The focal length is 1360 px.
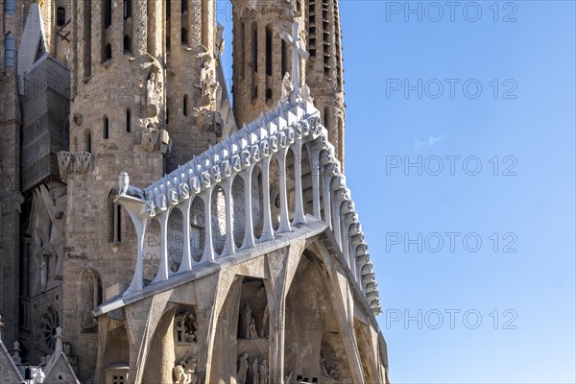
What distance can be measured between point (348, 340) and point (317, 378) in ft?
5.58

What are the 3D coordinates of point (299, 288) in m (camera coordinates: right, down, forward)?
(0.38, 3.32, 46.88)

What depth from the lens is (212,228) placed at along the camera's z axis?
4378cm

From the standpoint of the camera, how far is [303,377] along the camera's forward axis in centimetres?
4619

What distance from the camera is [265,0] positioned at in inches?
2109

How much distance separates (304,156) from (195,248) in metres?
6.14

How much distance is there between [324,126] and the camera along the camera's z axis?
55125 mm

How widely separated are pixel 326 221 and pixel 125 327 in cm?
961

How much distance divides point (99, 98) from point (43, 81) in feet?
24.0

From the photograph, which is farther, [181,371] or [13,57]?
[13,57]

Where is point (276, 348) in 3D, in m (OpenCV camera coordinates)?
(-0.35, 4.95, 42.91)

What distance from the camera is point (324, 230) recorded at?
45750mm

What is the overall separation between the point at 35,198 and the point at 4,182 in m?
1.49

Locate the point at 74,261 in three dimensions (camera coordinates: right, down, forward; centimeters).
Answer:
(-677, 221, 4316)

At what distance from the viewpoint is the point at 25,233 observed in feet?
162

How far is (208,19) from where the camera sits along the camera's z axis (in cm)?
4800

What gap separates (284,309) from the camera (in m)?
43.8

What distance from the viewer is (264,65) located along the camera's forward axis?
5322 cm

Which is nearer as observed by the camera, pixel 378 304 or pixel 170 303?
pixel 170 303

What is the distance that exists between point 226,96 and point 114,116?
37.1 ft

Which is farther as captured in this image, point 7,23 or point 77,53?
point 7,23
